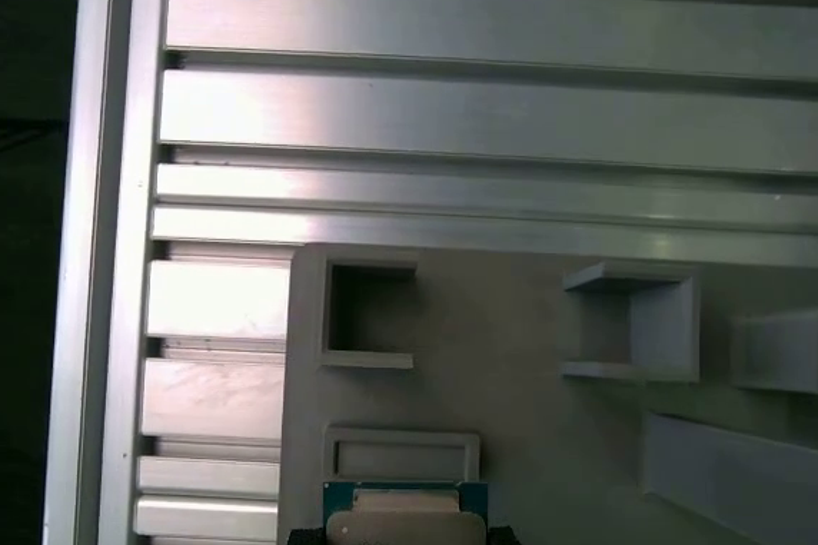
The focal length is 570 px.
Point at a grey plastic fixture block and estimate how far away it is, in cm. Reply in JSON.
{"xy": [635, 329], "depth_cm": 21.9}
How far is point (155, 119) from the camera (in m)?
0.234
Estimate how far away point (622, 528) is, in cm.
22.1
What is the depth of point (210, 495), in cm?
22.9
